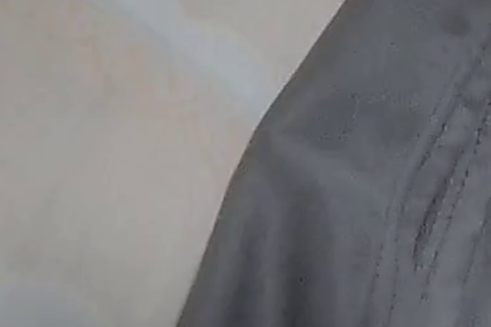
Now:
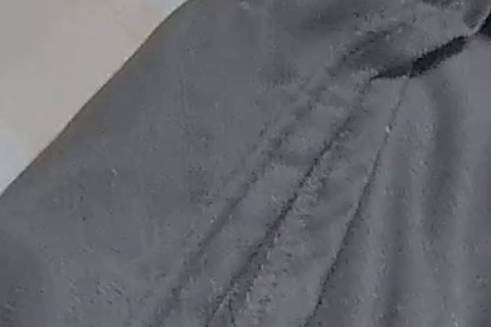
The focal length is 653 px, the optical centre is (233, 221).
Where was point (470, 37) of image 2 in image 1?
out of view
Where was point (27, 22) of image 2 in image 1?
out of view
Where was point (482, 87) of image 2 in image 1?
out of view
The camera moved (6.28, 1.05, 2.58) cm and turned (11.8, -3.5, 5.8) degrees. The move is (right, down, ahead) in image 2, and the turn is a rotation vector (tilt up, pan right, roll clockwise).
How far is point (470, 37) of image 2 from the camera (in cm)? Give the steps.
Match in image 1: out of view, so can't triangulate
Depth by eye ≈ 20.1 cm
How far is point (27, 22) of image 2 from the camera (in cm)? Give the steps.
Match in image 1: out of view, so can't triangulate
Depth by eye ≈ 15.3 cm
